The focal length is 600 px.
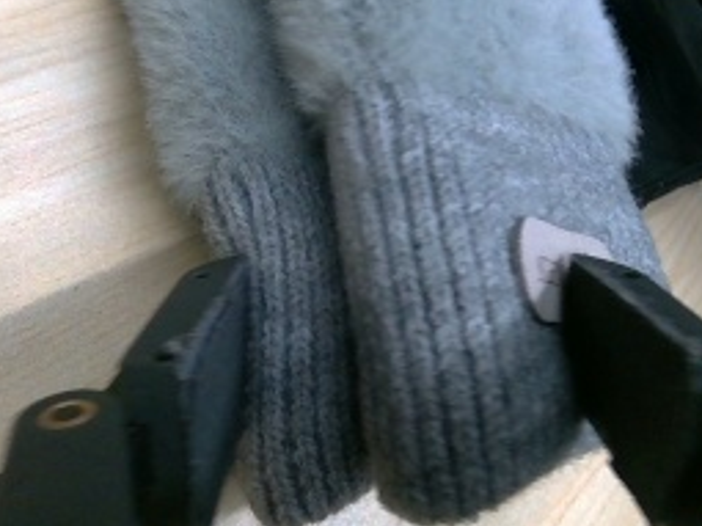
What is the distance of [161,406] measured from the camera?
0.067 metres

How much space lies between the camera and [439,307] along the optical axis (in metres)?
0.087

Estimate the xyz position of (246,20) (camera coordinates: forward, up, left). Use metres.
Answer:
(0.128, 0.052, 0.022)

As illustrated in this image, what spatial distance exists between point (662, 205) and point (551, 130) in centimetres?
15.5

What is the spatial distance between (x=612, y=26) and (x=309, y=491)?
0.214 meters

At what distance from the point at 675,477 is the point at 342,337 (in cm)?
5.9

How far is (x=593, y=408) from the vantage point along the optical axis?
0.088 m

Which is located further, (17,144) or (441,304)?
(17,144)

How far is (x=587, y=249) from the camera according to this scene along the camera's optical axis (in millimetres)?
99

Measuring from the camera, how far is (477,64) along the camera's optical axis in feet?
0.334

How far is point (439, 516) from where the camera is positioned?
99 millimetres

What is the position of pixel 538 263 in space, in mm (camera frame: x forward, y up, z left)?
(92, 0, -29)

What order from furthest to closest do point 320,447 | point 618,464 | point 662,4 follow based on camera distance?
point 662,4 → point 320,447 → point 618,464

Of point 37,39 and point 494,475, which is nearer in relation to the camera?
point 494,475

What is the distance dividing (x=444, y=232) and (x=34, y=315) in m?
0.072

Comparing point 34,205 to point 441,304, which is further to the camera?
point 34,205

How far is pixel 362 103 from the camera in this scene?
0.314ft

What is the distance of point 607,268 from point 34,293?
96 mm

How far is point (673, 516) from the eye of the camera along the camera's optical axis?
0.072 meters

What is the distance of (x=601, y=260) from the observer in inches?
3.65

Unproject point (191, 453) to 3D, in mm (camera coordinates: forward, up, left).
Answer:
(69, -22, 18)

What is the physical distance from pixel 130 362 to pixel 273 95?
74 mm

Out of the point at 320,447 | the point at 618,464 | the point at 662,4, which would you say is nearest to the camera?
the point at 618,464
